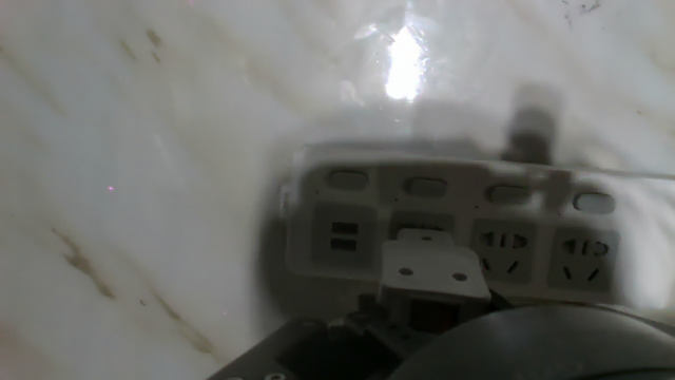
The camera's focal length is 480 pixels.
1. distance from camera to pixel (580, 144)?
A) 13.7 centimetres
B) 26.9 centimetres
B
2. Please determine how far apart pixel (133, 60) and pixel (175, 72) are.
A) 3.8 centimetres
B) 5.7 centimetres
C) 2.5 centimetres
C
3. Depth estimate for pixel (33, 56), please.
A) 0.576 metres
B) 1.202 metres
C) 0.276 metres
C
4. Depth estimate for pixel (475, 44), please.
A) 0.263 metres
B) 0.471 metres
A
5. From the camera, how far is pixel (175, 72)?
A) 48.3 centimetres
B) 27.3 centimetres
B
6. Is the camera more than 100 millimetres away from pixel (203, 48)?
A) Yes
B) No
A
